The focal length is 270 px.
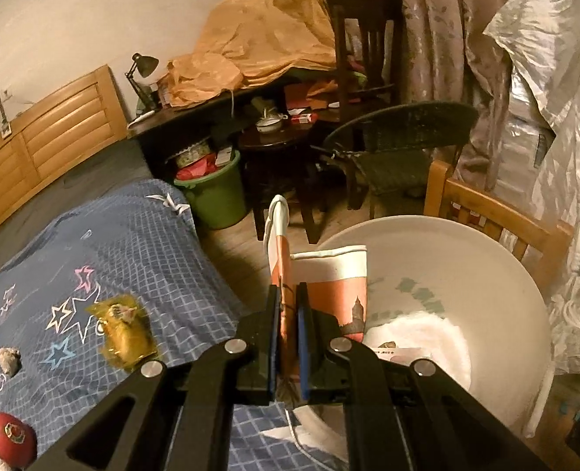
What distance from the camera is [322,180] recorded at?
1353 millimetres

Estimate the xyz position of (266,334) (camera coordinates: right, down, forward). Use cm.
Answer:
(-0.8, 3.3, 8.6)

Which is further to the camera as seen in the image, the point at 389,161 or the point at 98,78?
the point at 98,78

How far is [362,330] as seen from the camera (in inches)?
4.97

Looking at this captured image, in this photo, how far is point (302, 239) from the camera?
3.750 ft

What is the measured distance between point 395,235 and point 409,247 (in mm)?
27

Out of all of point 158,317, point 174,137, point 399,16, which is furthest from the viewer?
point 174,137

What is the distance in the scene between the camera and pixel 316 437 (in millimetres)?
148

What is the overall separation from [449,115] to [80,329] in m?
0.855

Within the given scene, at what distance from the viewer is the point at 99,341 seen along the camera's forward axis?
252 millimetres

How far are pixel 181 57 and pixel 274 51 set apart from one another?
23.74 inches

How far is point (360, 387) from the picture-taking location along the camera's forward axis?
2.42 inches

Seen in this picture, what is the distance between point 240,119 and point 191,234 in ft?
3.068

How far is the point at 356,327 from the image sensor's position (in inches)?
4.98

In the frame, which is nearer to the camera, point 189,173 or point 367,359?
point 367,359

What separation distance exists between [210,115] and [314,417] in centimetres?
128.9

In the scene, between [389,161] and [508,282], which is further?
[389,161]

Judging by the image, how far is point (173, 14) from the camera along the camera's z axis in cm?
120.6

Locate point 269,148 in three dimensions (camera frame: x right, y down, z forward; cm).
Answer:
(-6.9, -29.3, 87.8)

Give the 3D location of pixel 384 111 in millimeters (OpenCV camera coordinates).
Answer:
(216, -281, 542)

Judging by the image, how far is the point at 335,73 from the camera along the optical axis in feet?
2.958

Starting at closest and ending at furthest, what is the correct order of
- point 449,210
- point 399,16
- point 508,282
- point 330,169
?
point 508,282 → point 449,210 → point 399,16 → point 330,169

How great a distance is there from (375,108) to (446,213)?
870 mm
